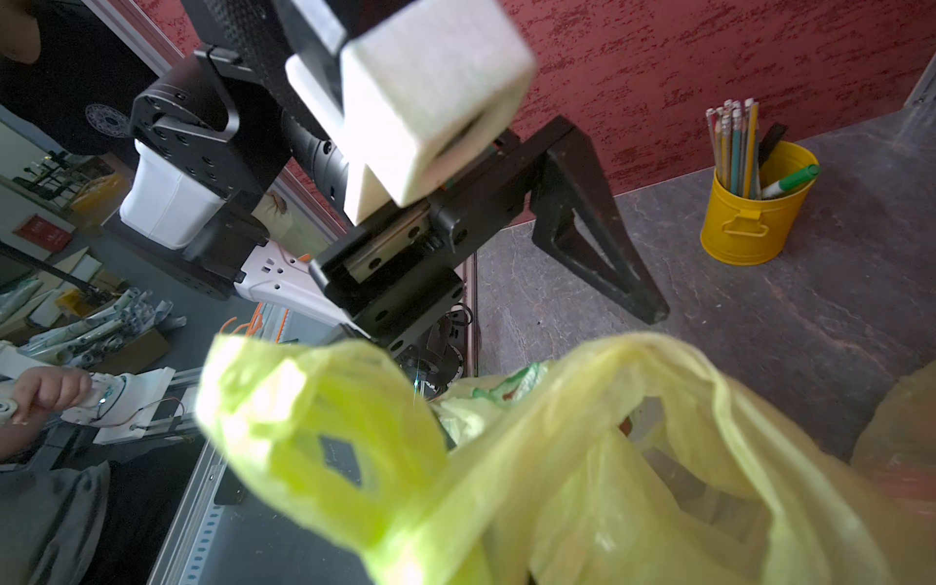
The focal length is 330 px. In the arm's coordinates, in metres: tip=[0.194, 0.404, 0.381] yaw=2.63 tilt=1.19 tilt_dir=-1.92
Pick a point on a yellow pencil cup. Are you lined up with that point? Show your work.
Yellow pencil cup: at (754, 207)
Going straight down, the gripper lands at: (588, 551)
Offset right in the image ~ 0.255 m
Offset up in the image ~ 0.280 m
Image right, in the arm's axes = (cos(yaw), sin(yaw)) = (cos(2.63), sin(2.63)) = (-0.872, 0.490)
Image up, in the arm's axes = (-sin(yaw), cos(yaw)) = (-0.490, -0.872)
Move = offset right * image right + offset up * image up = 0.255 * (-0.872, 0.490) + 0.280 * (-0.490, -0.872) = (-0.360, -0.119) m
New position = tip + move = (0.194, 0.404) + (-0.360, -0.119) = (-0.166, 0.285) m
Length of the move = sqrt((-0.360)**2 + (-0.119)**2) = 0.379 m
Lined up (within 0.02 m)? 0.379 >= 0.02, so no
